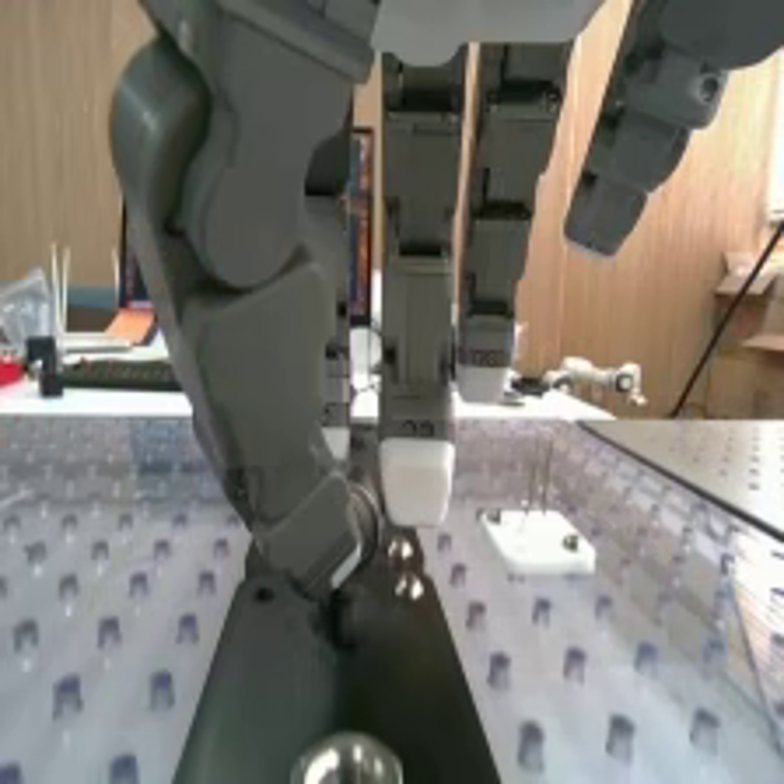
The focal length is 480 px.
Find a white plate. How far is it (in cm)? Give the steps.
Pixel: (540, 540)
Edges: (491, 542), (586, 542)
Size in pixels = 586 − 491 = 95 px
Real size ≈ 4.0 cm
Distance = focal length × real size / size in pixels = 480 × 4.0 / 95 = 20.2 cm
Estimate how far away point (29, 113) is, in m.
2.37
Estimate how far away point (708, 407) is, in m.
2.92
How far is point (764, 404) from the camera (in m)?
2.67
